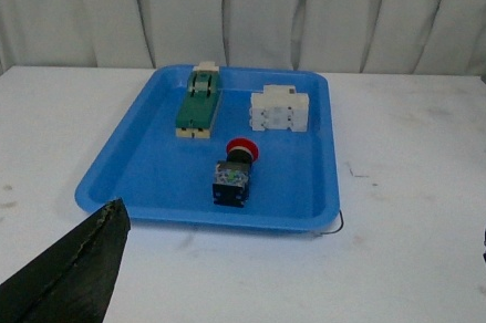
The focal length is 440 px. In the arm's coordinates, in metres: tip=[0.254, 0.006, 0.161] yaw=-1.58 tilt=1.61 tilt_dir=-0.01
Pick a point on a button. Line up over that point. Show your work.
Button: pixel (235, 170)
Going straight down, the gripper lands: below the picture
Gap right in the picture ≈ -0.030 m
Gap up in the picture ≈ 0.303 m
Picture right, in the arm's axes = (cos(yaw), sin(yaw)) = (cos(-1.58), sin(-1.58)) = (-0.009, -1.000)
Picture up, in the arm's axes = (-sin(yaw), cos(yaw)) = (1.000, -0.009)
Move = gap right × picture right + gap up × picture up = -0.030 × (-0.009, -1.000) + 0.303 × (1.000, -0.009) = (0.303, 0.027) m
Goal = tip + move = (0.254, 0.006) + (0.303, 0.027) = (0.557, 0.033) m
Distance to move = √(0.303² + 0.027²) = 0.304 m
Lined up before moving (within 0.02 m)? 0.304 ≥ 0.02, so no
